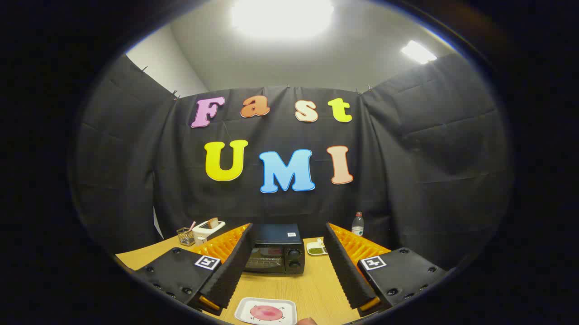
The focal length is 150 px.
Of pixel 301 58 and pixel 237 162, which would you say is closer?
pixel 237 162

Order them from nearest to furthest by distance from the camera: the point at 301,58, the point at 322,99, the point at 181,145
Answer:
1. the point at 181,145
2. the point at 322,99
3. the point at 301,58

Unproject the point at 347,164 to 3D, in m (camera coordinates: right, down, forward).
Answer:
(0.393, -0.029, 1.024)

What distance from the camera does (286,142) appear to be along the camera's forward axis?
1030 millimetres

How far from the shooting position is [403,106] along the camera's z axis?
0.752 metres

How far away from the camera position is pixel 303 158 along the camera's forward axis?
3.291 feet

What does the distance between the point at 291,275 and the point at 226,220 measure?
2.015 feet

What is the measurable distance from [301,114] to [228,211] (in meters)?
0.974

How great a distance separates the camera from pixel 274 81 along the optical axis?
5.957ft

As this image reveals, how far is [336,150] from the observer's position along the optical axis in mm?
1044

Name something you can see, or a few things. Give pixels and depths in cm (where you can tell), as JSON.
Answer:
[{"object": "white pop-up toaster", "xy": [206, 230], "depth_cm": 52.4}, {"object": "small white dish", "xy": [316, 248], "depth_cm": 62.8}, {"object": "white square tray", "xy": [244, 309]}, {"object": "wire mesh holder", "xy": [185, 236]}, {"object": "wooden table", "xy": [316, 289]}, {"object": "clear water bottle", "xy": [358, 224]}]

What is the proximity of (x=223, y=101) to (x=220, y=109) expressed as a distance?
0.305 ft

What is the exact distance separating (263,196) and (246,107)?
836 mm

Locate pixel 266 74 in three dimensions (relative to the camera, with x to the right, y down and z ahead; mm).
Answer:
(-382, -1559, 1699)

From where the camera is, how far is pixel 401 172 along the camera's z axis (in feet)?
2.579

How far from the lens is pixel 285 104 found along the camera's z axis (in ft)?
3.695

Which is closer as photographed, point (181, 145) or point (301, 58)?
point (181, 145)

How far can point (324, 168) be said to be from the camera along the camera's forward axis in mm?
1003
